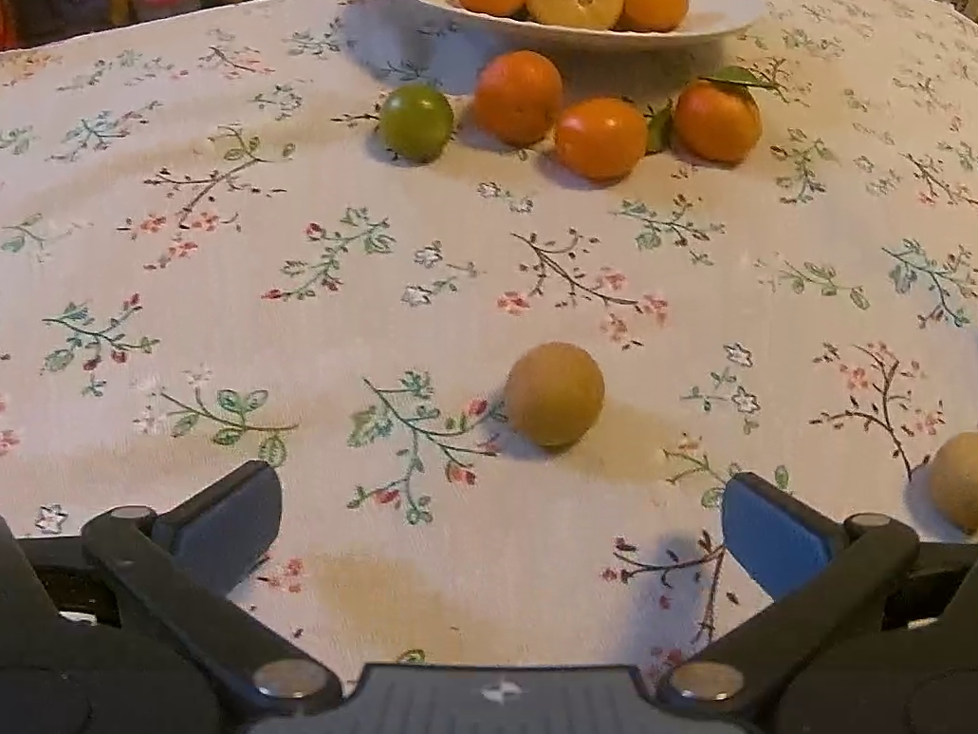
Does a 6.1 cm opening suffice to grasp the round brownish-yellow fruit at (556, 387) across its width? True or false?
true
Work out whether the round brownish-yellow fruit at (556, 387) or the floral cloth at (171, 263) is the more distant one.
the floral cloth
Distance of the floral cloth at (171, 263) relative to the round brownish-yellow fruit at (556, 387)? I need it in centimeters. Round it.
14 cm
